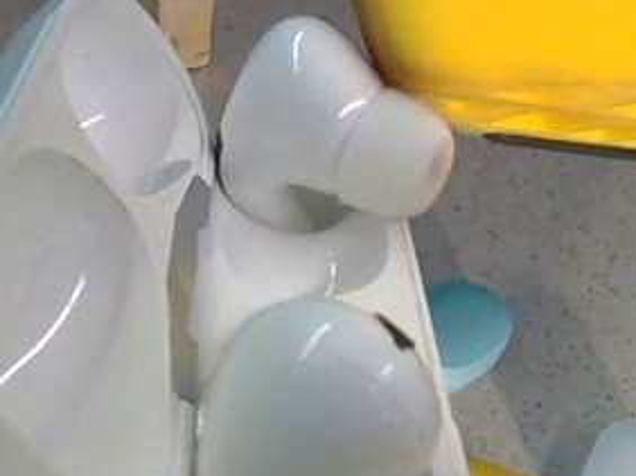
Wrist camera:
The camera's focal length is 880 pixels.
At what distance from the camera does the open charging case at (53,357) appear?
(A) 24 millimeters
(B) 51 millimeters
(C) 111 millimeters
-> B
If I'm looking through this camera, how far away is the spot at (506,337)?
(A) 388 millimeters
(B) 182 millimeters
-> A
how far is it the spot at (188,208) to the open charging case at (53,357)
(A) 12 millimeters
(B) 126 millimeters
(C) 57 millimeters
(D) 26 millimeters
-> D
Estimate the real-world distance between the spot at (366,233) and the spot at (296,66). I need it in millimeters.
-> 17 millimeters.
Say which is more distant from the camera: the spot at (495,413) or the spot at (366,233).
(A) the spot at (495,413)
(B) the spot at (366,233)
-> A
